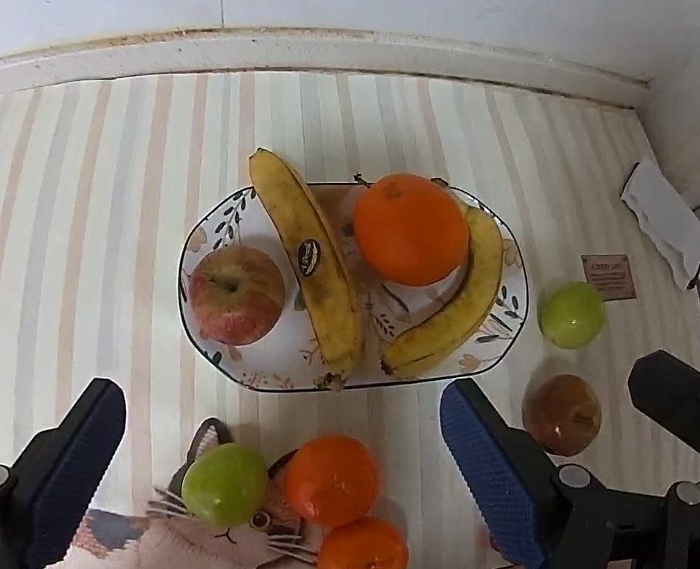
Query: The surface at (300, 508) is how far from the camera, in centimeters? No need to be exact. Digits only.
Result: 27
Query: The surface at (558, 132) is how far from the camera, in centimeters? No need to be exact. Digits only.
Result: 46
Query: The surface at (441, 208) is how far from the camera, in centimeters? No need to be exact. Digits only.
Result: 30
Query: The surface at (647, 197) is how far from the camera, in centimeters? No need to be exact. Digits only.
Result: 45
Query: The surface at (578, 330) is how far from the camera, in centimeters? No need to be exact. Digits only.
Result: 35
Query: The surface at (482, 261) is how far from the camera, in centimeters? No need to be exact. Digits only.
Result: 34
